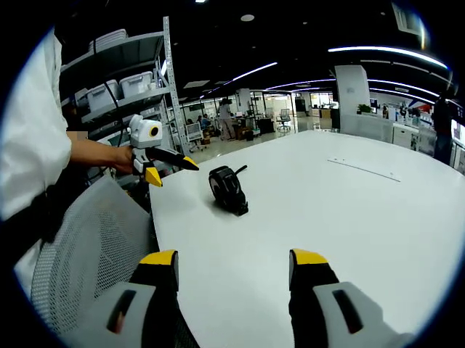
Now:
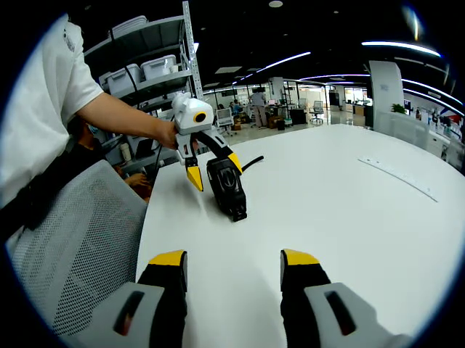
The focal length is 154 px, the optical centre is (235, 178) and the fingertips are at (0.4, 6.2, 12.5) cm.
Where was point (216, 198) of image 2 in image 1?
[218, 200]
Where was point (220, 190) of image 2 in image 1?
[225, 192]
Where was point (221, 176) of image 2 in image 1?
[226, 181]
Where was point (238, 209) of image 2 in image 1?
[241, 205]
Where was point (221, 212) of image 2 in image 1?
[226, 211]
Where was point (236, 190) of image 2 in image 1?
[237, 191]
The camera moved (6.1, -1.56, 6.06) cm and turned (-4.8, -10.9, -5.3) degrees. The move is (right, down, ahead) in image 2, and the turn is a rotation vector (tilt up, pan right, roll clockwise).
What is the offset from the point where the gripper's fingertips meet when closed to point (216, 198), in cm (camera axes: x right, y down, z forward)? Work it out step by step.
Match in image 1: (218, 200)
Lens distortion: small
Corrected for the turn = (218, 200) rotated by (4.8, 10.9, 5.3) degrees = (246, 187)
Parallax in x = 246 - 216 = 30 px
Pixels from centre = 246 - 235 = 11 px
Depth = (focal length * move right - pixels from centre * move ahead) / parallax = (154 * 6.1 - 11 * 6.06) / 30 = (939.4 - 66.66) / 30 = 872.74 / 30 = 29.1 cm
Right of the camera = (x - centre x) * depth / focal length = (216 - 235) * 29.1 / 154 = -3.6 cm
Down from the camera = (y - centre y) * depth / focal length = (198 - 178) * 29.1 / 154 = 3.8 cm
Offset = (right, down, depth) - fingertips = (-3.6, 3.8, 29.1) - (0.4, 6.2, 12.5) = (-4.0, -2.4, 16.6) cm
Is that point where the fingertips would close? no
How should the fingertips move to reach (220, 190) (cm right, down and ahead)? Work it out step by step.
Match in image 1: (225, 192)
Lens distortion: small
Corrected for the turn = (225, 192) rotated by (4.8, 10.9, 5.3) degrees = (254, 179)
Parallax in x = 254 - 220 = 34 px
Pixels from centre = 254 - 235 = 19 px
Depth = (focal length * move right - pixels from centre * move ahead) / parallax = (154 * 6.1 - 19 * 6.06) / 34 = (939.4 - 115.14) / 34 = 824.26 / 34 = 24.2 cm
Right of the camera = (x - centre x) * depth / focal length = (220 - 235) * 24.2 / 154 = -2.4 cm
Down from the camera = (y - centre y) * depth / focal length = (190 - 178) * 24.2 / 154 = 1.9 cm
Offset = (right, down, depth) - fingertips = (-2.4, 1.9, 24.2) - (0.4, 6.2, 12.5) = (-2.8, -4.3, 11.7) cm
Is that point where the fingertips would close? no
